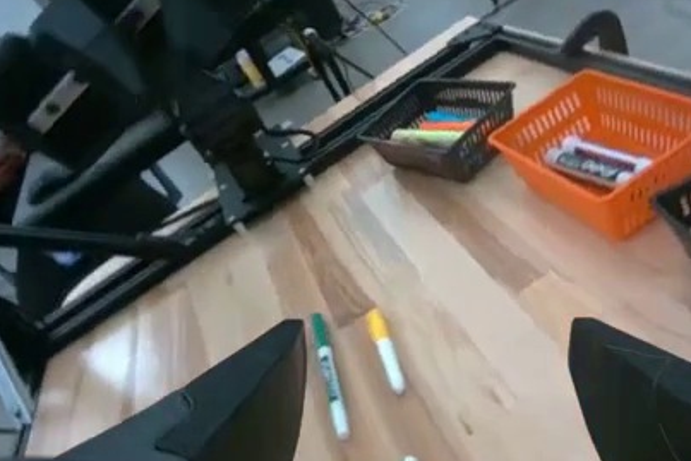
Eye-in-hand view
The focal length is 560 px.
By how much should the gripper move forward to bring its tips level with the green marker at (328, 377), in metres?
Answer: ~0.278 metres.
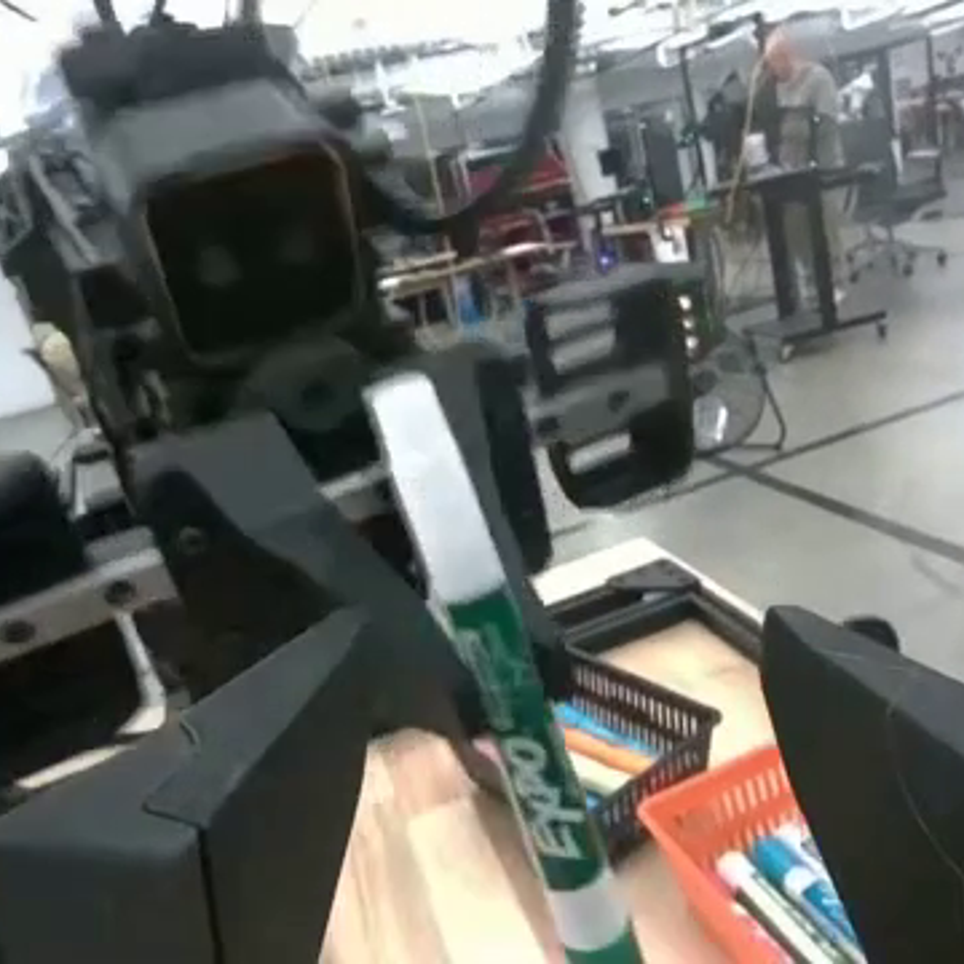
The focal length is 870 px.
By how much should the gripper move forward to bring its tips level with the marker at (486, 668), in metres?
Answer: ~0.005 metres.
